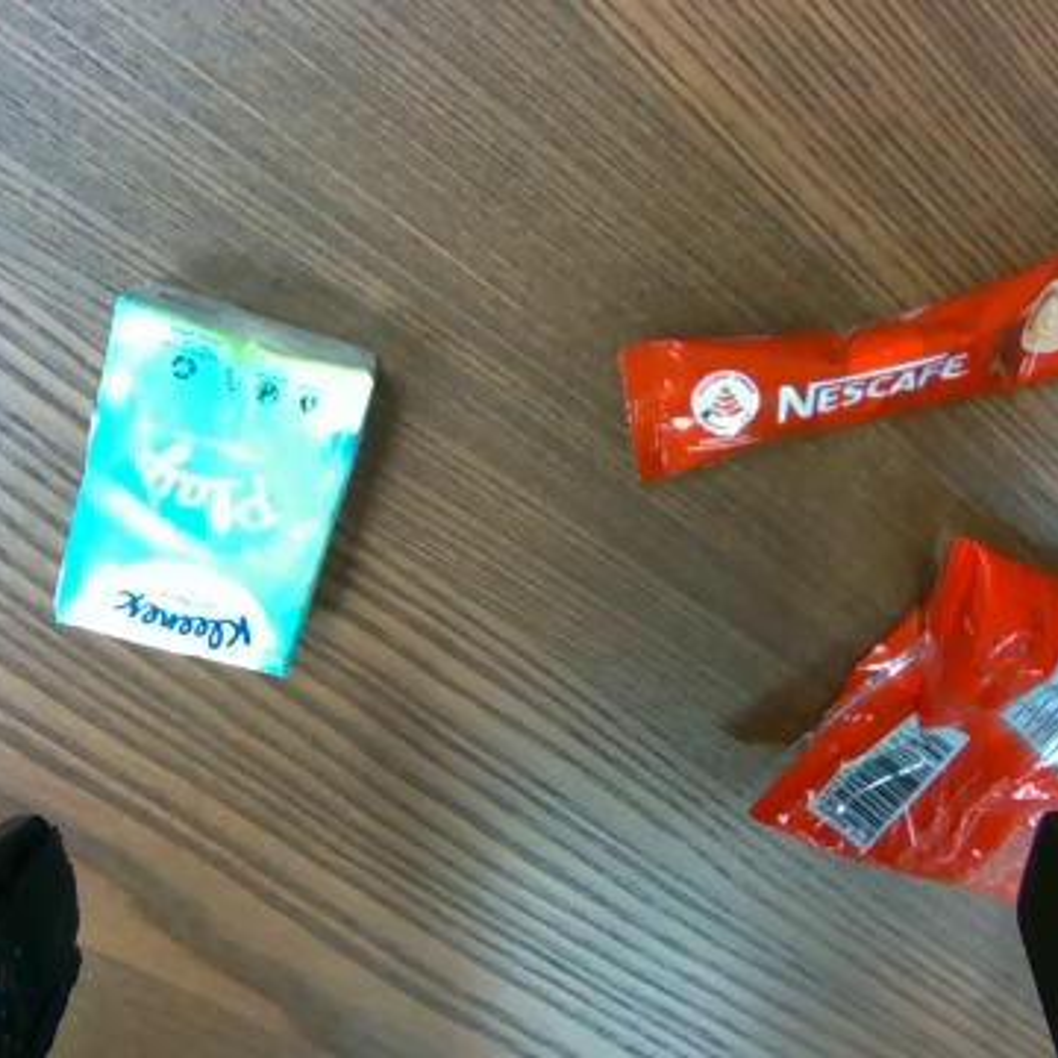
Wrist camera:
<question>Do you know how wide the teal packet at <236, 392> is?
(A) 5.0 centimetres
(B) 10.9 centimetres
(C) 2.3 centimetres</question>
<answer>A</answer>
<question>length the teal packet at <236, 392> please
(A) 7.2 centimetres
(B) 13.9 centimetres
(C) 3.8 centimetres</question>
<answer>A</answer>
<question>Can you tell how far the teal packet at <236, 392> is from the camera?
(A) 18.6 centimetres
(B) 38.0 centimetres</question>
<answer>A</answer>
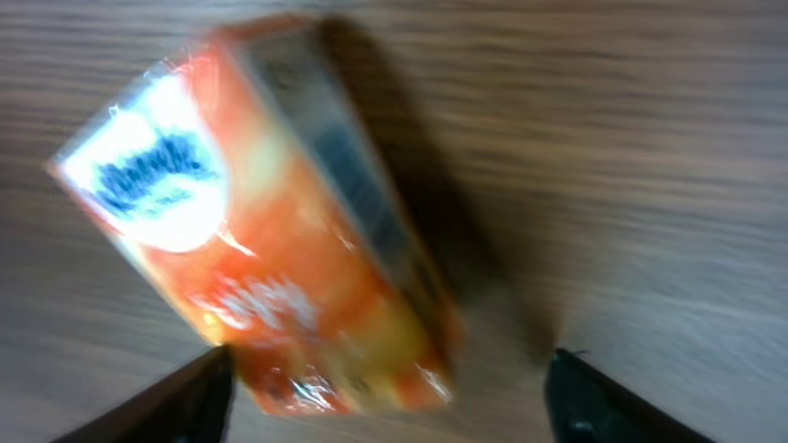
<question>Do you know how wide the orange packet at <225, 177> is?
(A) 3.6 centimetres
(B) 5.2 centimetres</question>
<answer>B</answer>
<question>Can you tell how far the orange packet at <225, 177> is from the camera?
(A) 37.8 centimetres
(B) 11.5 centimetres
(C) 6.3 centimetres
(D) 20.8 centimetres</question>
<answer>C</answer>
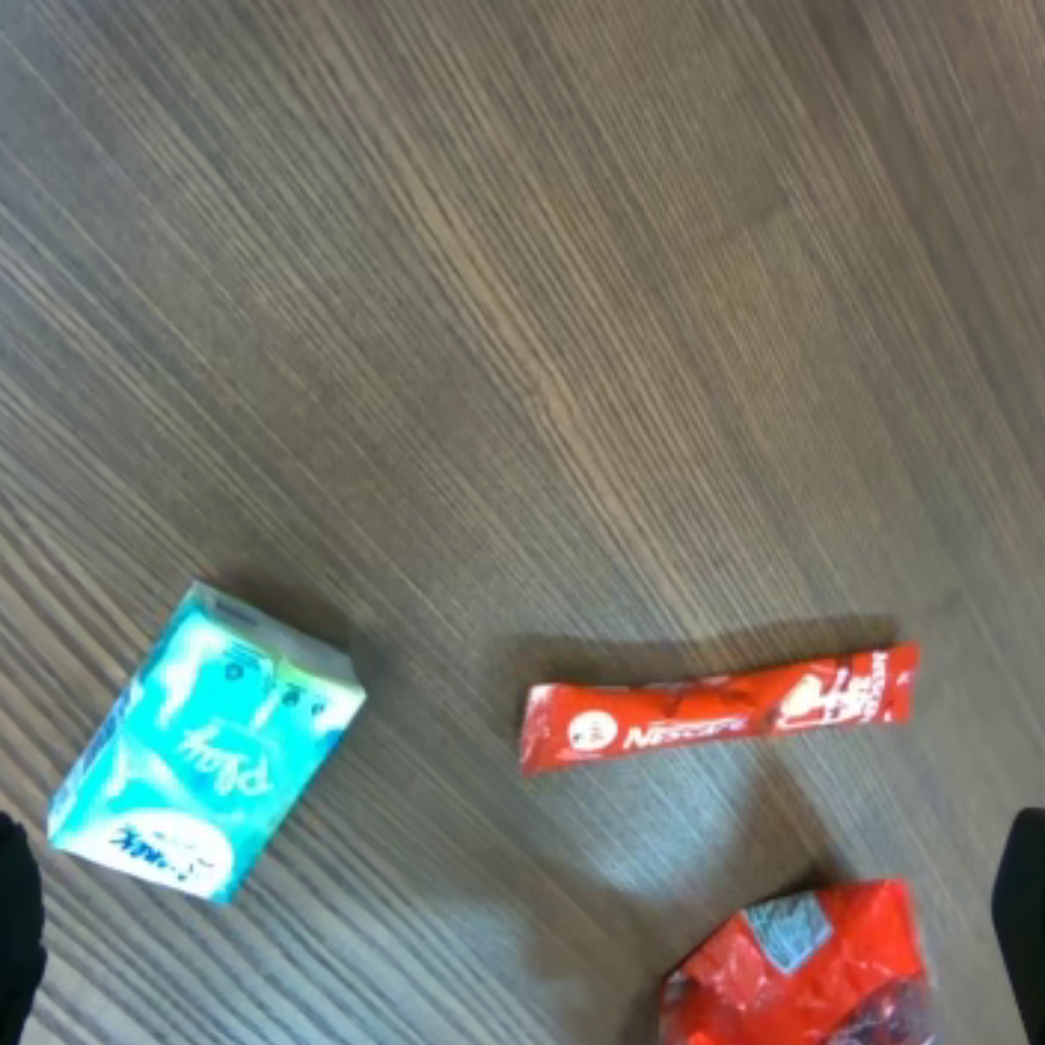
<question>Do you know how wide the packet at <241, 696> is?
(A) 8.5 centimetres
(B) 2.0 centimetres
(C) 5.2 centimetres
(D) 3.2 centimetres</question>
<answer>C</answer>
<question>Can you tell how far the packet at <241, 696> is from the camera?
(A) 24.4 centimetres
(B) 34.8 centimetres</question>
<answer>A</answer>
